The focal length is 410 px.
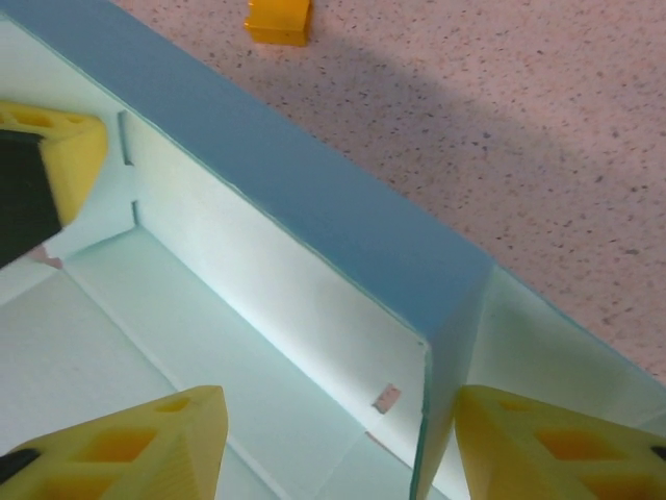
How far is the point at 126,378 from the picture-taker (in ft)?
0.53

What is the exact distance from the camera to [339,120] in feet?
0.87

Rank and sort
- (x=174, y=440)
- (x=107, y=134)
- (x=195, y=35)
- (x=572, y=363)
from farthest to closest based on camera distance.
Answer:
(x=195, y=35) → (x=107, y=134) → (x=572, y=363) → (x=174, y=440)

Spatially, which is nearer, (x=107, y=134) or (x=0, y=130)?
(x=0, y=130)

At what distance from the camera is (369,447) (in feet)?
0.53

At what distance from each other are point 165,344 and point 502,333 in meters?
0.13

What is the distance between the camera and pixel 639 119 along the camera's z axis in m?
0.25

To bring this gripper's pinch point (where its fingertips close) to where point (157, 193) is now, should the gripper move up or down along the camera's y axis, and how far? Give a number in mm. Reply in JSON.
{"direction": "up", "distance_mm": 61}

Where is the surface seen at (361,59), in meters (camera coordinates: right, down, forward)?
(0.018, -0.131, 0.274)

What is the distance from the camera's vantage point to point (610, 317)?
0.23m

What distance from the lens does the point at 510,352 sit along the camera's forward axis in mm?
106

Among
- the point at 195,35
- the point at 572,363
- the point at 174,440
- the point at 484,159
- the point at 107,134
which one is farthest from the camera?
the point at 195,35

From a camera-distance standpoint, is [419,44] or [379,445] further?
[419,44]

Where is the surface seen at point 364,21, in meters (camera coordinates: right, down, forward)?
(0.021, -0.161, 0.280)

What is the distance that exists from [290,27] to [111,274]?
192 mm

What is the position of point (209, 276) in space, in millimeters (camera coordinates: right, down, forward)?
(-56, 10, 183)

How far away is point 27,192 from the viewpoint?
126 mm

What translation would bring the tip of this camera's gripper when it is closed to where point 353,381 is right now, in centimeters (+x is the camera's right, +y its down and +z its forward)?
(0.6, 1.4, 6.3)

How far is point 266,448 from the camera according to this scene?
15.5 centimetres

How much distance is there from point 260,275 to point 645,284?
0.722ft

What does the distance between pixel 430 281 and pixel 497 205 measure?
0.19 metres

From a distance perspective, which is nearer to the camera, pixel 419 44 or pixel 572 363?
pixel 572 363

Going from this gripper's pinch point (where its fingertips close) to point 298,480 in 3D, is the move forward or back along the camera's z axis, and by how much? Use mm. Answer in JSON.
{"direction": "forward", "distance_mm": 58}

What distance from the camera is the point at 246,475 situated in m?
0.15

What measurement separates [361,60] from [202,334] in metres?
0.21

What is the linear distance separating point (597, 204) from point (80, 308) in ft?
0.92

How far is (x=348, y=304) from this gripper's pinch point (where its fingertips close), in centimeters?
4.8
